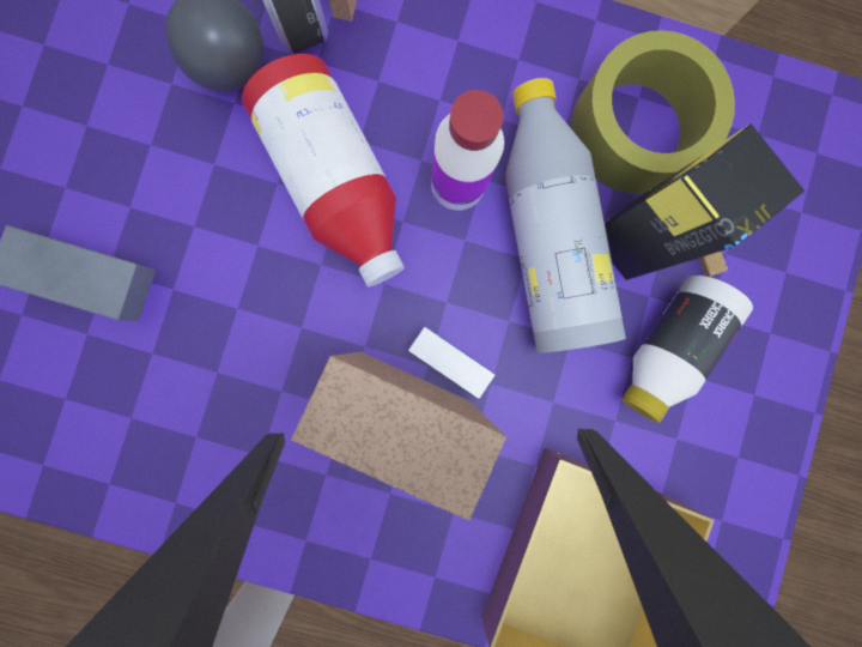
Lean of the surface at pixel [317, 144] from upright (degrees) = 89
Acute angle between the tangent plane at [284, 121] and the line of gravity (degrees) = 68
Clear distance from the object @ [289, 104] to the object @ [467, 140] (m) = 0.031
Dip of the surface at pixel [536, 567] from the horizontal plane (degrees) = 0
